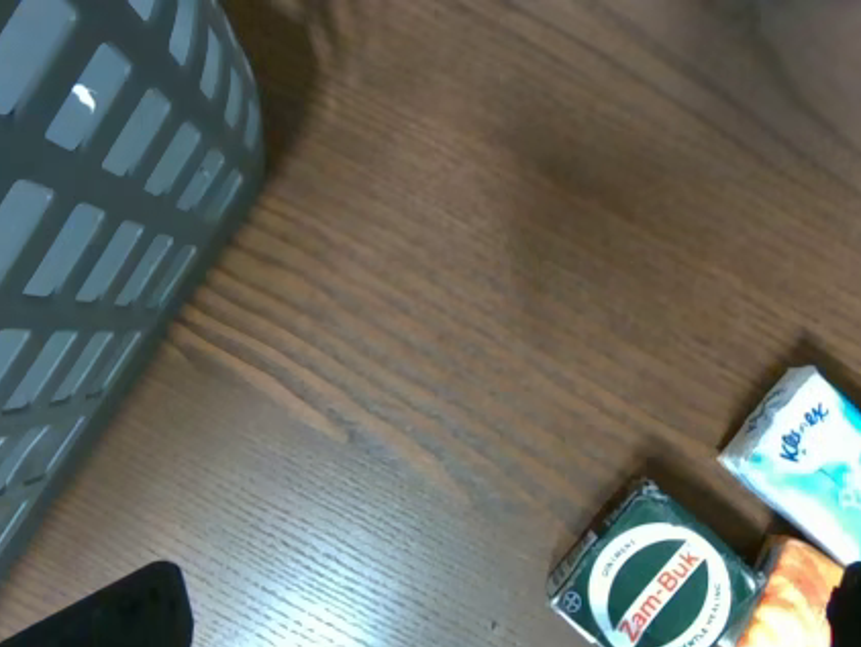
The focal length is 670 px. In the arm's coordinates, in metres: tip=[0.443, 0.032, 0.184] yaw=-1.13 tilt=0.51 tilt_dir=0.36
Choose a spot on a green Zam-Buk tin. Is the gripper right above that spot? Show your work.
Green Zam-Buk tin: pixel (651, 588)
Going straight down, the gripper lands at: (482, 469)
Offset right in the image ≈ 0.067 m
Offset up in the image ≈ -0.043 m
Image right, in the arm's axes = (cos(yaw), sin(yaw)) = (cos(-1.13), sin(-1.13)) = (0.427, -0.904)
Image up, in the arm's axes = (-sin(yaw), cos(yaw)) = (0.904, 0.427)
Move = offset right × image right + offset up × image up = 0.067 × (0.427, -0.904) + (-0.043) × (0.904, 0.427) = (-0.010, -0.079) m
New position = tip + move = (0.443, 0.032) + (-0.010, -0.079) = (0.433, -0.047) m
Length of the move = √((-0.010)² + (-0.079)²) = 0.080 m
Lined up (within 0.02 m)? 0.080 ≥ 0.02, so no
